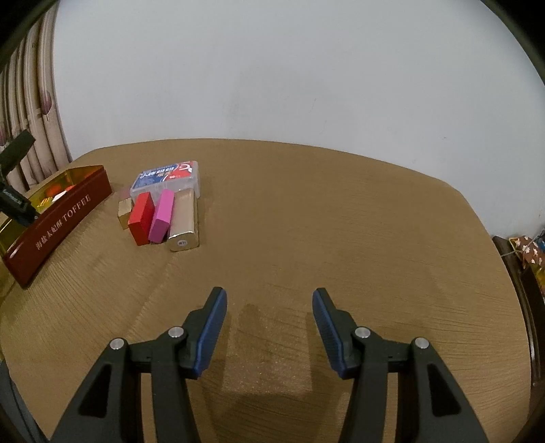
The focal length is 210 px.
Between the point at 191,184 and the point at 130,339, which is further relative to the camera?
the point at 191,184

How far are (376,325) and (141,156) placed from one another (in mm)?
529

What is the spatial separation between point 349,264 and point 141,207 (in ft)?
0.742

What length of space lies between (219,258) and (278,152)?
0.842 feet

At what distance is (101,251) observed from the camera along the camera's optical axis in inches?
7.58

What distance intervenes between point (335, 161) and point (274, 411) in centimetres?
37.0

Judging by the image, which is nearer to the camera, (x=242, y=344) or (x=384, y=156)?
(x=242, y=344)

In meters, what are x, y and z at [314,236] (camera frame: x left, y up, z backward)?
(-0.046, -0.003, -0.215)

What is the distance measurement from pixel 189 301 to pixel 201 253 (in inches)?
2.10

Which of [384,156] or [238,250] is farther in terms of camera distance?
[384,156]

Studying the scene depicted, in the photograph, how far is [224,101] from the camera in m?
0.390

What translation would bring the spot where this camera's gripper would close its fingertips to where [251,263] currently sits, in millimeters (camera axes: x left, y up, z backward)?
(18, 9, -62)

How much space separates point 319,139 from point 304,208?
23.3 cm

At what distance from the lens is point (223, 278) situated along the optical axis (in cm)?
17.8

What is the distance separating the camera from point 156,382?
48 millimetres

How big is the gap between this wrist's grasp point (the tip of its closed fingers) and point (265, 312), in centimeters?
3.8

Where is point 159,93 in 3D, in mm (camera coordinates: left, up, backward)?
(281, 354, -384)

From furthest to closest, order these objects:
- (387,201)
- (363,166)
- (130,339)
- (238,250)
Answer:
(363,166) → (387,201) → (238,250) → (130,339)

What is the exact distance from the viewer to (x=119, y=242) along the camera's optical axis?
205mm

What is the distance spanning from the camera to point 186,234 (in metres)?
0.190

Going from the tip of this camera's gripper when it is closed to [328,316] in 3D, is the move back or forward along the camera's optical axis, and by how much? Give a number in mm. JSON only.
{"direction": "back", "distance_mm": 39}

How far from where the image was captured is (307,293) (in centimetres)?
16.9

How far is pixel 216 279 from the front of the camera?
17.7 cm

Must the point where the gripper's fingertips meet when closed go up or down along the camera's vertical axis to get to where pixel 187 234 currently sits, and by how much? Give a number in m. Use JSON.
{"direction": "up", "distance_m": 0.036}

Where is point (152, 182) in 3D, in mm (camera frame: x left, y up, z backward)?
(148, 63, -225)

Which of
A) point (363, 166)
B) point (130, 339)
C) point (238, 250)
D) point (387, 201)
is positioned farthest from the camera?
point (363, 166)

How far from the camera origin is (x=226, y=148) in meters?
0.388
